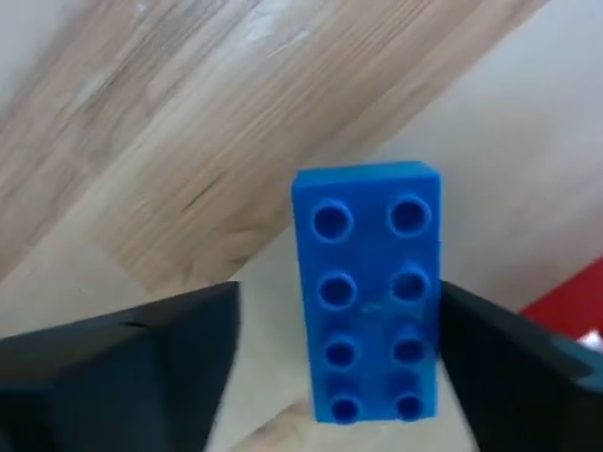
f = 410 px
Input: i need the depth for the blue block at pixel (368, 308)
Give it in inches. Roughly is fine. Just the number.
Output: 3
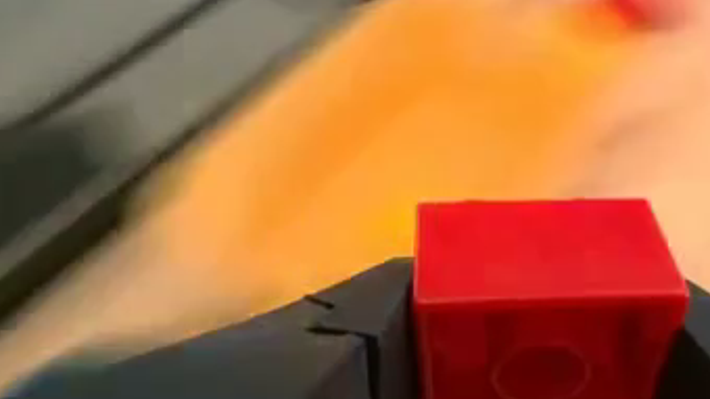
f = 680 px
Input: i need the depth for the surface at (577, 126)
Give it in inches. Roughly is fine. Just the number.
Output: 15
